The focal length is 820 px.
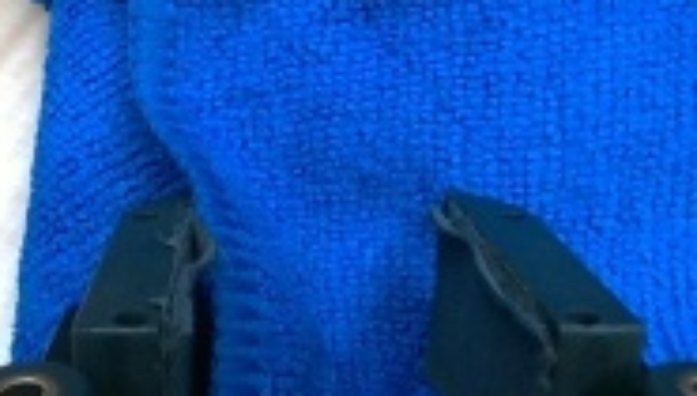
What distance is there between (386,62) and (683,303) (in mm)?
50

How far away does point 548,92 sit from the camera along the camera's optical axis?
11.9 cm

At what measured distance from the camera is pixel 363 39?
0.391 feet

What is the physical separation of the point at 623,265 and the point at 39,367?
0.240 feet

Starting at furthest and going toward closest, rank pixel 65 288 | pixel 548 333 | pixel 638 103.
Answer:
1. pixel 638 103
2. pixel 65 288
3. pixel 548 333

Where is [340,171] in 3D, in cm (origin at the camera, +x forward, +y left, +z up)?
(10.8, 0.1, 0.3)

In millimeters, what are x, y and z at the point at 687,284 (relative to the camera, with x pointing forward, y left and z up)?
(107, -42, -11)

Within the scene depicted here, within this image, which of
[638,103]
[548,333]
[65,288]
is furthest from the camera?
[638,103]

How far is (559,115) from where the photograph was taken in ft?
0.385

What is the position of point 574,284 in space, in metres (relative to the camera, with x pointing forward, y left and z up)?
(0.082, -0.022, -0.009)

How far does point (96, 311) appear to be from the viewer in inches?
2.87

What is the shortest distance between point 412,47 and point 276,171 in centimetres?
2.9

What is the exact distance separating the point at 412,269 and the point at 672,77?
1.90 inches

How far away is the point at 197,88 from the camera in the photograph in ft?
0.357

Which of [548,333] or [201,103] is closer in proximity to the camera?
[548,333]

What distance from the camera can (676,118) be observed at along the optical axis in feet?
0.390

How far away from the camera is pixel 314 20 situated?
0.385 ft

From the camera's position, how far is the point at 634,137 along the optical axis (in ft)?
0.383

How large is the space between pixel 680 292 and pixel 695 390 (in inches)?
1.39

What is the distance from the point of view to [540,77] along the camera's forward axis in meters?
0.120

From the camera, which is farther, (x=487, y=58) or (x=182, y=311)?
(x=487, y=58)

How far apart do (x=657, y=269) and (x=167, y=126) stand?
0.065 m

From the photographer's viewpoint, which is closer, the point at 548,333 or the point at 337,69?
the point at 548,333
